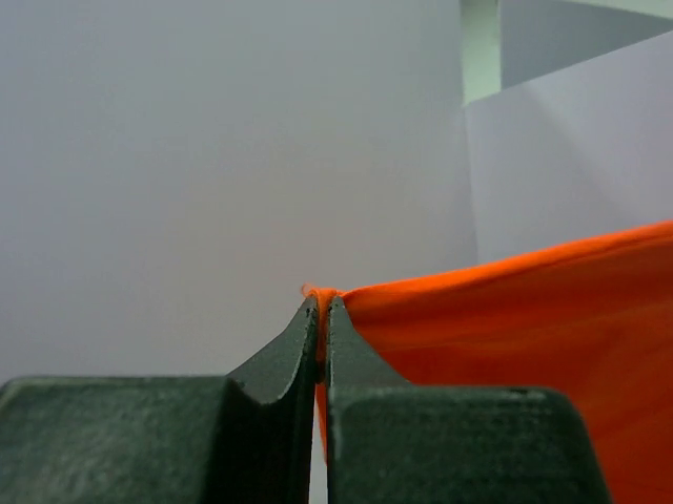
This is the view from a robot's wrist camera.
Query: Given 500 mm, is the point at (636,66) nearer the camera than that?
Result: No.
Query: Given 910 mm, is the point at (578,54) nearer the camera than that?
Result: No.
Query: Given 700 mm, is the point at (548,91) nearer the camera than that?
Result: No.
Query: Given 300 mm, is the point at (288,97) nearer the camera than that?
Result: No.
